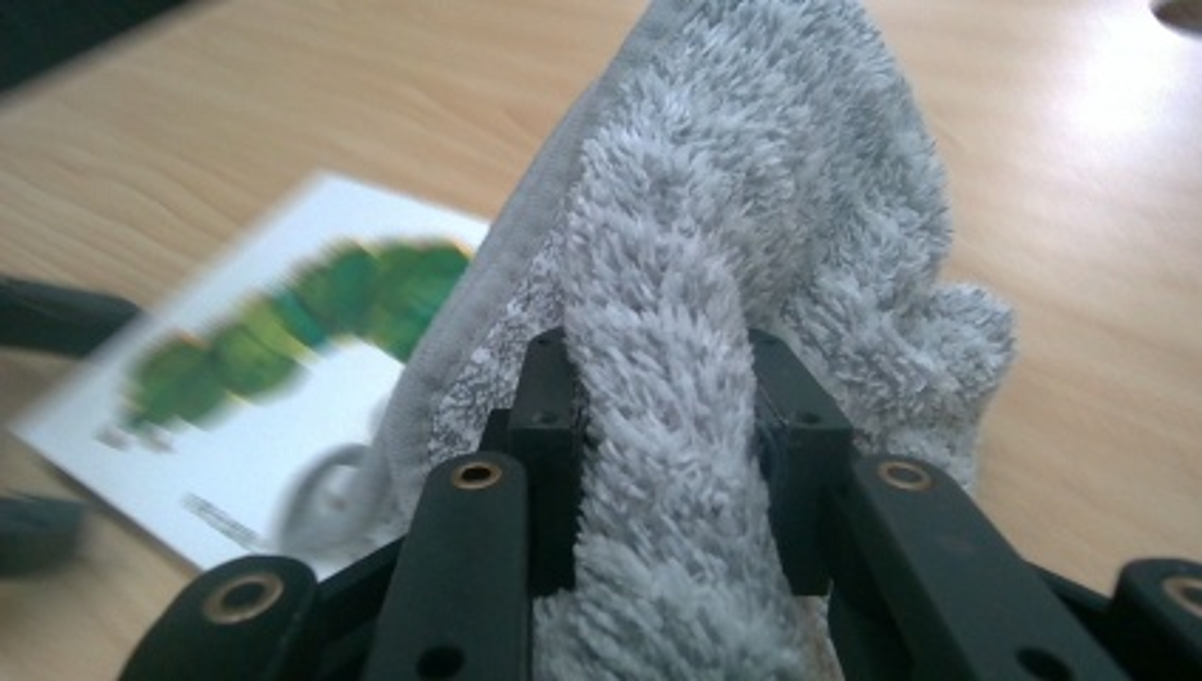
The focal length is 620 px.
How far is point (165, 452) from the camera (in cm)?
16.5
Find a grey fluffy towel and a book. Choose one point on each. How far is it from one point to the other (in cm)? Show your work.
Grey fluffy towel: at (724, 208), depth ≈ 9.3 cm
Book: at (236, 390), depth ≈ 17.5 cm
Offset across the image ≈ 12.7 cm
Depth offset = 17.5 - 9.3 = 8.2 cm
Total distance = √(offset across the image² + depth offset²) = √(12.7² + 8.2²) = 15.1 cm
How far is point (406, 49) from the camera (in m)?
0.34
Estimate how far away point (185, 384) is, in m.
0.18
